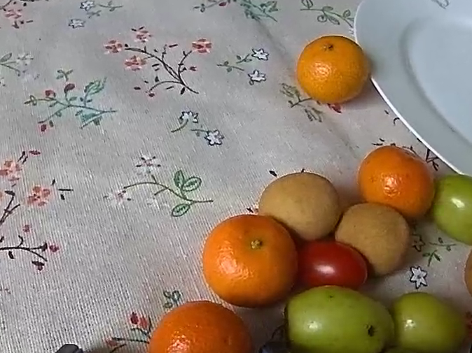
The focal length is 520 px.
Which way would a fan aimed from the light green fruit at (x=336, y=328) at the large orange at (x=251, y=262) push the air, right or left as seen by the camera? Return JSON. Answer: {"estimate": "left"}
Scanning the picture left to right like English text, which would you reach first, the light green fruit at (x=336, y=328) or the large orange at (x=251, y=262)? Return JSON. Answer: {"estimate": "the large orange"}
